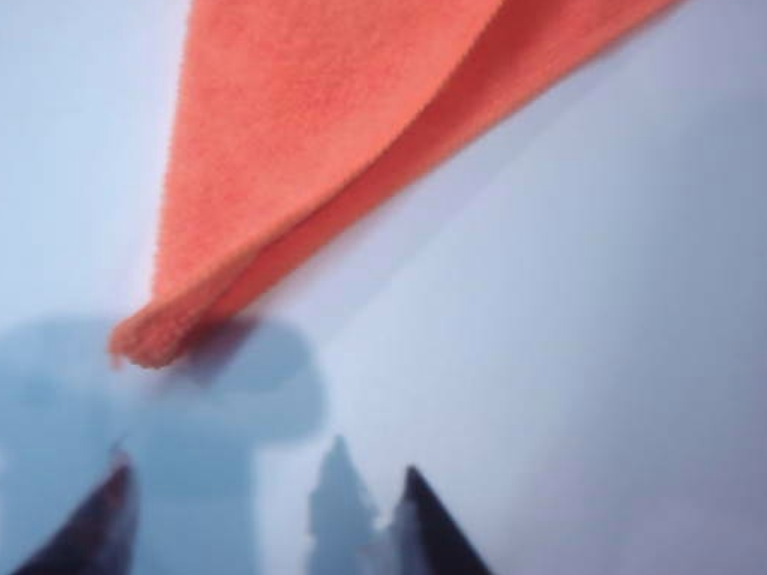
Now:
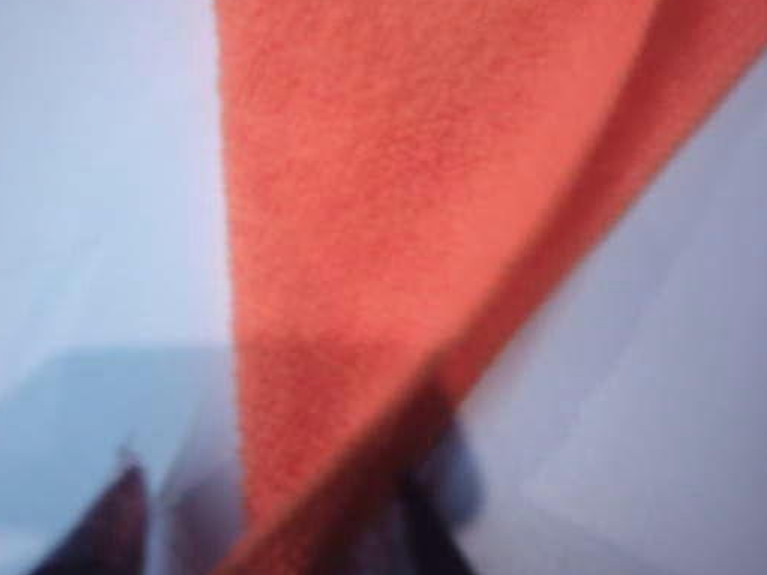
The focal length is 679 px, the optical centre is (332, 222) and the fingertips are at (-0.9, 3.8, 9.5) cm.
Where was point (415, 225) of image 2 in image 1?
[302, 141]
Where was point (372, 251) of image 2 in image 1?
[270, 152]
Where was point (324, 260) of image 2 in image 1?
[237, 151]
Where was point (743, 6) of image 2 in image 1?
[557, 43]
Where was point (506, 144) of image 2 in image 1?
[374, 100]
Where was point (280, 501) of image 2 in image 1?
[176, 286]
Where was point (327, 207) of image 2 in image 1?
[246, 118]
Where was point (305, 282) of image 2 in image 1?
[221, 162]
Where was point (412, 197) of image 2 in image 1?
[304, 122]
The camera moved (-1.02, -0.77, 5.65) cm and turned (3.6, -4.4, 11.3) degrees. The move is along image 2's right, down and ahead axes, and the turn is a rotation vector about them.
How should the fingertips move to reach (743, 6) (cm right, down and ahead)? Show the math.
Match in image 1: (557, 43)
Lens distortion: small
With the camera's turn undone = (557, 43) rotated by (-3.6, 4.4, -11.3) degrees = (576, 38)
Shift in x = 576 − 743 = -167 px
Pixels from centre = 576 − 332 = 244 px
Depth = (focal length × move right − pixels from centre × move ahead) / shift = (679 × (-1.02) − 244 × 5.65) / (-167) = (-692.58 − 1378.6) / (-167) = -2071.18 / (-167) = 12.4 cm
Right of the camera = (x − centre x) × depth / focal length = (743 − 332) × 12.4 / 679 = 7.5 cm
Down from the camera = (y − centre y) × depth / focal length = (6 − 222) × 12.4 / 679 = -3.9 cm
Offset = (right, down, depth) − fingertips = (7.5, -3.9, 12.4) − (-0.9, 3.8, 9.5) = (8.4, -7.7, 2.9) cm
Between the fingers? no
